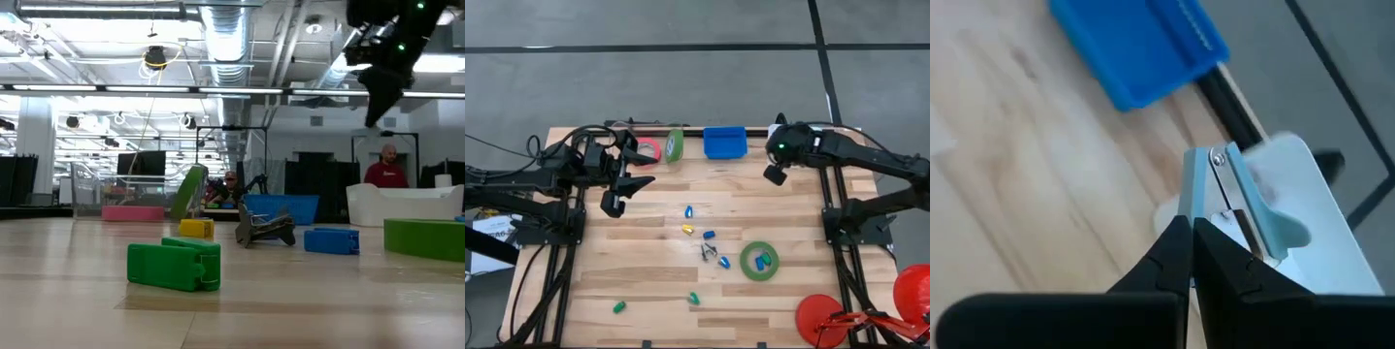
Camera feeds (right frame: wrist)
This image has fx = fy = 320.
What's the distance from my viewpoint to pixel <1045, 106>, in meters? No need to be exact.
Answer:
0.28 meters
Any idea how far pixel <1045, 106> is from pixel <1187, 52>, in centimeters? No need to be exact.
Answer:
15 centimeters
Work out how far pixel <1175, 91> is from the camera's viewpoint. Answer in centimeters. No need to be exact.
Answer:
33 centimeters
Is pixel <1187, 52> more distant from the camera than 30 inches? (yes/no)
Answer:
no
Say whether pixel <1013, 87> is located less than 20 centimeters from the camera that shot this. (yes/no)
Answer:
no
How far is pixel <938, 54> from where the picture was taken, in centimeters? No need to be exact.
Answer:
26 centimeters
